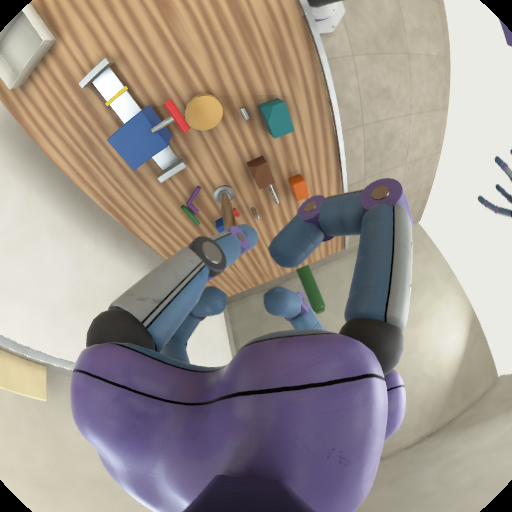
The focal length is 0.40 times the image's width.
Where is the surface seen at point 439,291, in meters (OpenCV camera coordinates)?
(2.540, 0.491, 2.003)

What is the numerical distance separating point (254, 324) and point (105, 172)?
2.724 m

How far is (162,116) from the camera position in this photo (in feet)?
1.321

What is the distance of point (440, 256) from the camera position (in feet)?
7.212

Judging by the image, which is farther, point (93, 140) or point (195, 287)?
point (93, 140)

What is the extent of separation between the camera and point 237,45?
0.298m

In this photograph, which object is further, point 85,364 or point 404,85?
point 404,85

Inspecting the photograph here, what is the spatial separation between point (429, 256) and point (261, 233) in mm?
2931

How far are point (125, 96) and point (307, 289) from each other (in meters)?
2.067

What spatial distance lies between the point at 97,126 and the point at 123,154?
0.502 ft

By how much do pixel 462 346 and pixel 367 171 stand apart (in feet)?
8.473

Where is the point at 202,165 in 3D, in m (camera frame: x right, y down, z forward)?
(-0.159, -0.268, 0.554)

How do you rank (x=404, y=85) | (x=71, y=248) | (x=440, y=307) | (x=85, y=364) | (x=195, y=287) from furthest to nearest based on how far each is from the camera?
(x=440, y=307) > (x=404, y=85) > (x=71, y=248) > (x=195, y=287) > (x=85, y=364)

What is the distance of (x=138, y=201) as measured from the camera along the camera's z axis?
0.583m

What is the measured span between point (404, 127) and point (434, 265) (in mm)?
2023

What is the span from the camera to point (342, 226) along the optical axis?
9.3 cm

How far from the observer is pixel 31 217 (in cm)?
43.8

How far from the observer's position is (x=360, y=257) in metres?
0.068

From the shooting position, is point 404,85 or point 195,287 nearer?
point 195,287

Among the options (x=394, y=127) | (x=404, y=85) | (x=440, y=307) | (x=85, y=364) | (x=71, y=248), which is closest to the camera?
(x=85, y=364)

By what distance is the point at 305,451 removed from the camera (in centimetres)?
1.9

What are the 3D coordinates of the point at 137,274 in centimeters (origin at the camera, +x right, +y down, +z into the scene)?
(-65.9, 10.3, 100.7)

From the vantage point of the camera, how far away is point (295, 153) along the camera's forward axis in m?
0.588
